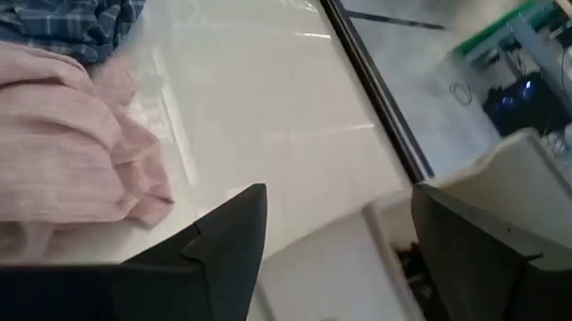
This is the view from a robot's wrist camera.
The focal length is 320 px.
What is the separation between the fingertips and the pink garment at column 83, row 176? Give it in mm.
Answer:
220 millimeters
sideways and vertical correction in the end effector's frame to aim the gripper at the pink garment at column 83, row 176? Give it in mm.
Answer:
181 millimeters to the left, 46 millimeters down
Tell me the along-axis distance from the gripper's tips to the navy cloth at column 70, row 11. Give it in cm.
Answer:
23.6 centimeters
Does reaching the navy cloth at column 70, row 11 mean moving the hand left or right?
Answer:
left
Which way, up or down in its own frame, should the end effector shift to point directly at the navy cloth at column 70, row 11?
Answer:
up
